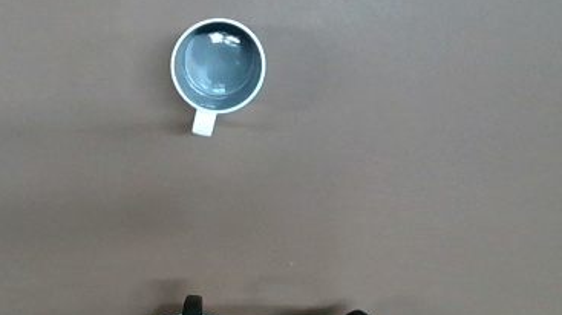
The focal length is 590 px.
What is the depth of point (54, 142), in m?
0.622
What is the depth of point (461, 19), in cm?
59.0
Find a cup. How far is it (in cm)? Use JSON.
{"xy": [216, 57], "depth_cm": 59.2}
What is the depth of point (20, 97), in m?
0.614
